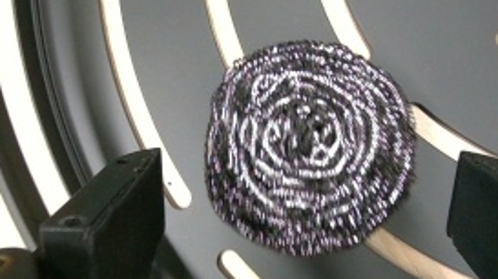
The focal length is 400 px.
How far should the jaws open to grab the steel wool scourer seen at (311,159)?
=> I'd estimate 0.055 m.
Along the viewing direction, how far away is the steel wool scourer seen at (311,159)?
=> It's roughly 0.099 m from the lens.
